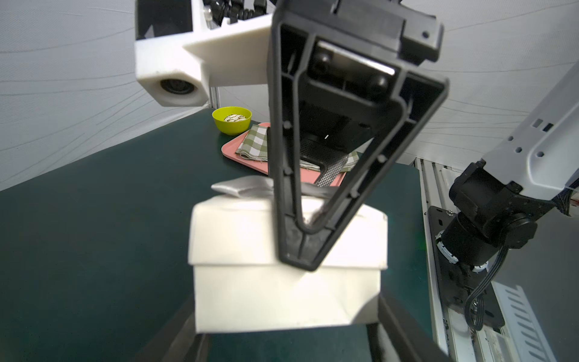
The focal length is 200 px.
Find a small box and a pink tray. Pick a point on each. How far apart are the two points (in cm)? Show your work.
Small box: pixel (254, 293), depth ≈ 7.3 cm
Pink tray: pixel (248, 162), depth ≈ 48.7 cm
Offset in the image plane ≈ 10.5 cm
Depth offset = 48.7 - 7.3 = 41.4 cm
Straight-line distance = √(offset in the image plane² + depth offset²) = √(10.5² + 41.4²) = 42.7 cm
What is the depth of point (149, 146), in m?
0.519
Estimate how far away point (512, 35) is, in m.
0.405
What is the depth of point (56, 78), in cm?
40.7
